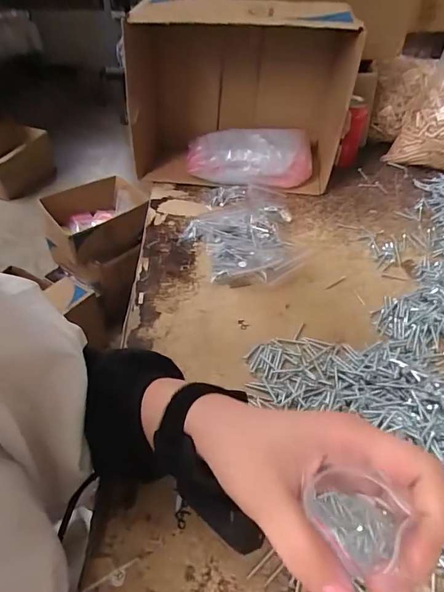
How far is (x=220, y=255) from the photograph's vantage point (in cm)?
55.7

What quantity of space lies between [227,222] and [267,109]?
25.3 centimetres

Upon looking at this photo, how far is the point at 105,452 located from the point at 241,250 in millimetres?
310

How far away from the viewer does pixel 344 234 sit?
2.101ft

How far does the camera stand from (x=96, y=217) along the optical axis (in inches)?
59.75

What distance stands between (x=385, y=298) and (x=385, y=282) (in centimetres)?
4.2

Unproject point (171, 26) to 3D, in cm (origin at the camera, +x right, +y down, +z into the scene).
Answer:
(-6.9, -37.1, 59.3)

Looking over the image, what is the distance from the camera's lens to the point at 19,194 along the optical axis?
2155 millimetres

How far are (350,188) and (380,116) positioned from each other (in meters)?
0.240

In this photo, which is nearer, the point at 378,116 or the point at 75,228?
the point at 378,116

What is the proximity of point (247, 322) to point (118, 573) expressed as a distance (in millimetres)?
276

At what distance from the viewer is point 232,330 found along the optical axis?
0.496m

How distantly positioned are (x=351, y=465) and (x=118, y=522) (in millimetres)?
225

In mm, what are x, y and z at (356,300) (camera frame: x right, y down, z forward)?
(165, 6, 526)

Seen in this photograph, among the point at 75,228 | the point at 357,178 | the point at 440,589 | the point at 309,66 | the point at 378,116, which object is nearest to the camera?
the point at 440,589

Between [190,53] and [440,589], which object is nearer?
[440,589]

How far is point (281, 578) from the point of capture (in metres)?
0.313

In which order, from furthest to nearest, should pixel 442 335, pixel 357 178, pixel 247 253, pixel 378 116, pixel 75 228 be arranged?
1. pixel 75 228
2. pixel 378 116
3. pixel 357 178
4. pixel 247 253
5. pixel 442 335

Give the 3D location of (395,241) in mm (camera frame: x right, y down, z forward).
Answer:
(252, -79, 625)

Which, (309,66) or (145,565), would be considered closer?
(145,565)

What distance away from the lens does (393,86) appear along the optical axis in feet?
2.821

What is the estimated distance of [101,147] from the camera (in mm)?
2595

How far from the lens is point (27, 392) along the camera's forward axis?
0.291 meters
